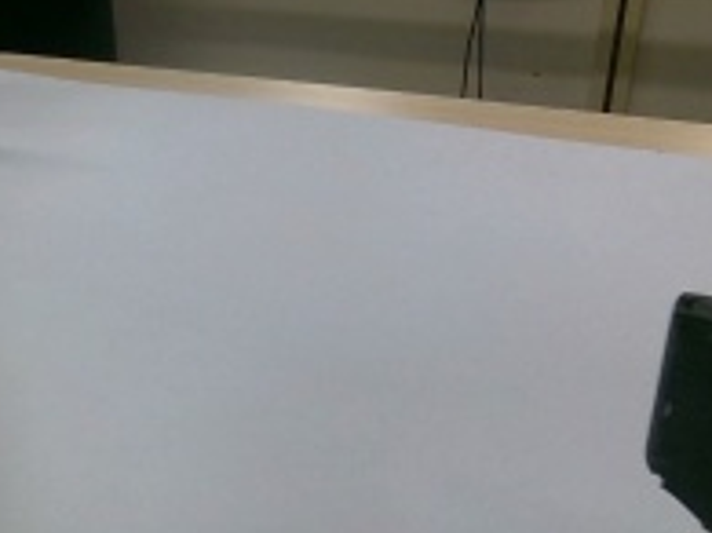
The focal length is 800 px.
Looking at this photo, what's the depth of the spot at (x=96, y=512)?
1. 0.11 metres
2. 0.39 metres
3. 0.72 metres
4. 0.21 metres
4
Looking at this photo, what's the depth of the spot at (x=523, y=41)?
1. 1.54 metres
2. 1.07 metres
1
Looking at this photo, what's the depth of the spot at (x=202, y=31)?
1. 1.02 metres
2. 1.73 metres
2
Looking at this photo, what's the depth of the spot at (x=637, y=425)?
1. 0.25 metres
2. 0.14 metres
1
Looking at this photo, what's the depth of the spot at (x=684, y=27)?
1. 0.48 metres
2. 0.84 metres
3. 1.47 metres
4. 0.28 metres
3
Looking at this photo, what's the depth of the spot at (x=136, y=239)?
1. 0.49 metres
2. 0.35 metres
2
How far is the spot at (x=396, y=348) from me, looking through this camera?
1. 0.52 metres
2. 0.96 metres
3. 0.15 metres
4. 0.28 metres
4
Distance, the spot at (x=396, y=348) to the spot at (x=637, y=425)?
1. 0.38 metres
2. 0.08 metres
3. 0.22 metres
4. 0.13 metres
2
